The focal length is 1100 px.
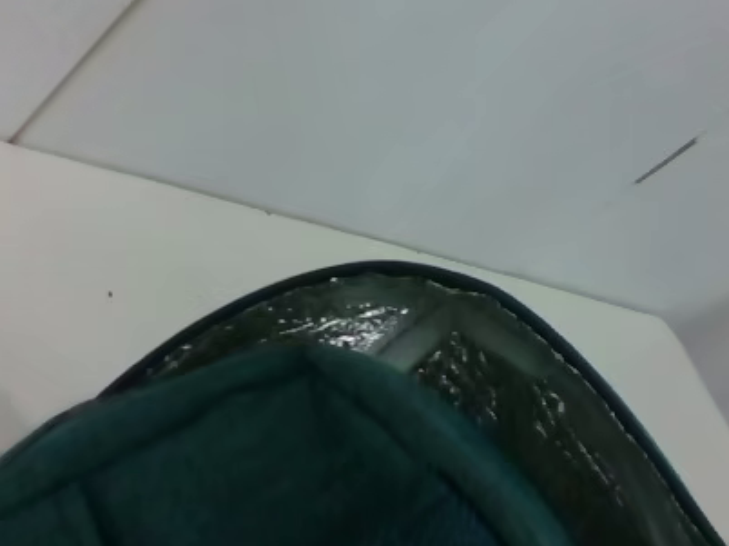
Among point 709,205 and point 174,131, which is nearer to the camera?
point 174,131

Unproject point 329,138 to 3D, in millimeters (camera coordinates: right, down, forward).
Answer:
(-17, -63, 520)

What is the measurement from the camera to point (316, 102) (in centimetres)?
49.2

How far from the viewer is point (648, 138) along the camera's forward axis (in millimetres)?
639

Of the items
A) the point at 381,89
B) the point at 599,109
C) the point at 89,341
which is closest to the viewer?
the point at 89,341

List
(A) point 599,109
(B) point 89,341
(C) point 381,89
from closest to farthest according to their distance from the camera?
(B) point 89,341, (C) point 381,89, (A) point 599,109

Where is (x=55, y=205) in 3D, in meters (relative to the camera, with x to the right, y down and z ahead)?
(-0.123, -0.027, 0.443)

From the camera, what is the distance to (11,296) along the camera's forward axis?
0.397 m

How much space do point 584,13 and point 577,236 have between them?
0.784 ft

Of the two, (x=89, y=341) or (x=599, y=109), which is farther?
(x=599, y=109)

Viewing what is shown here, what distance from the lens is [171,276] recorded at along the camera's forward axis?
0.474 metres

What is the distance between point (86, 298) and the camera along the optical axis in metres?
0.426

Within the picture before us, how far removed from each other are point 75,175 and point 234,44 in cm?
8.8

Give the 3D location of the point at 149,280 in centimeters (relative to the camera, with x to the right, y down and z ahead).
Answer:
(-9.0, 0.3, 46.2)

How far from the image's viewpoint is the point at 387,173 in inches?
22.34

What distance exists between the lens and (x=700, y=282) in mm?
887

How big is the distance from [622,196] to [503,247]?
0.080 m

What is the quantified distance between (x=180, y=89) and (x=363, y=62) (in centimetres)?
8.1

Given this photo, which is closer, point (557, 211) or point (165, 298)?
point (165, 298)

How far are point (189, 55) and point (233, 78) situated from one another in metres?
0.027

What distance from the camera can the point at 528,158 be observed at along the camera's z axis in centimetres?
60.8

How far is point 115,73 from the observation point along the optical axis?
0.430 metres

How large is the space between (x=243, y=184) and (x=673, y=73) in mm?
234
